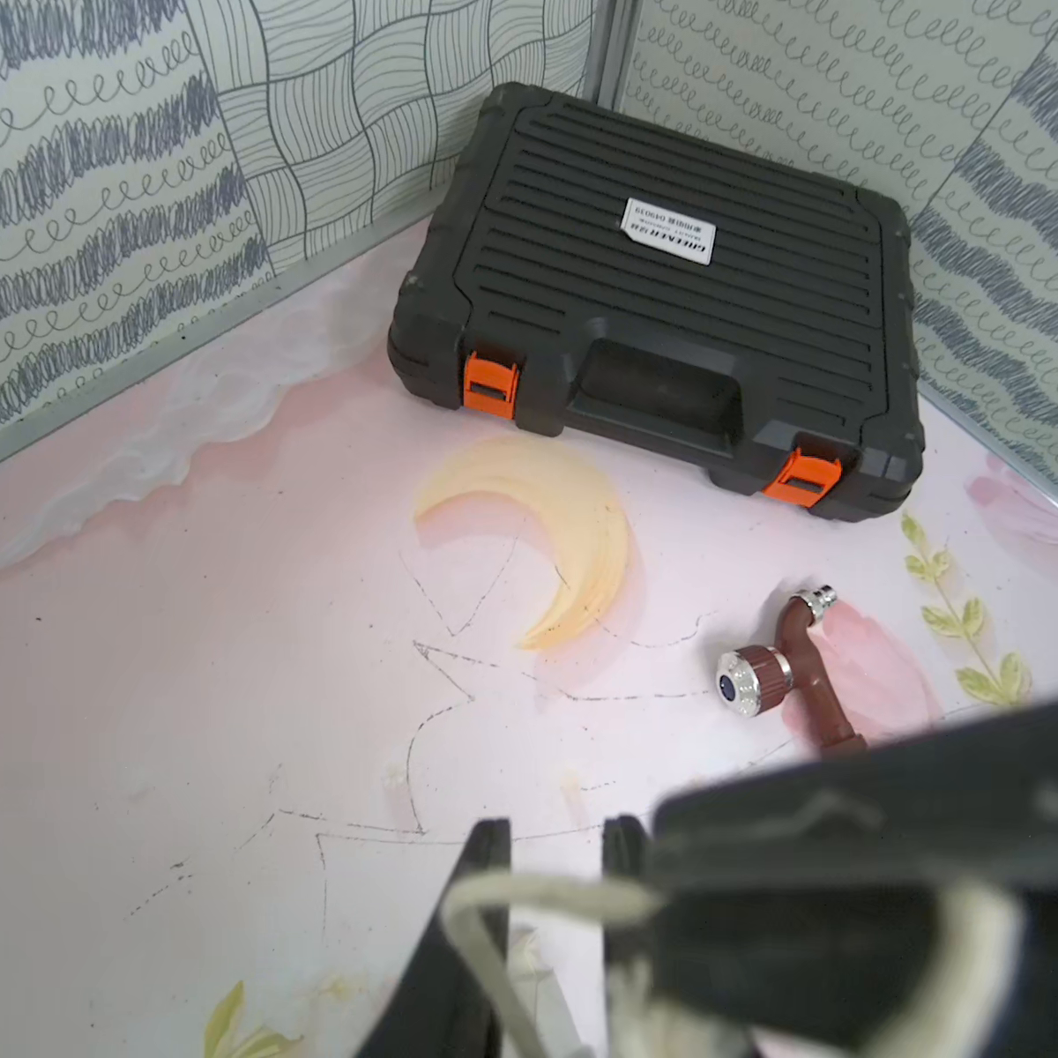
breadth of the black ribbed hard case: 0.359m
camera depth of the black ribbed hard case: 0.408m
